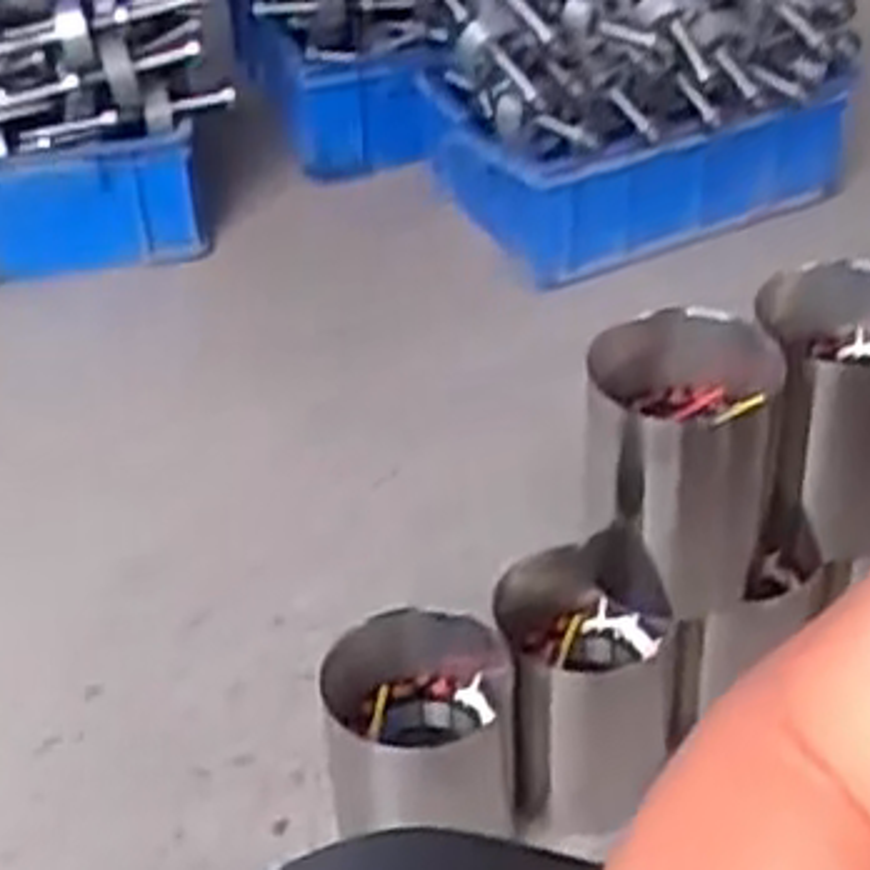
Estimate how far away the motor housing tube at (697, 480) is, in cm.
101.9
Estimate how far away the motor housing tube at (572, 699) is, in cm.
108.5
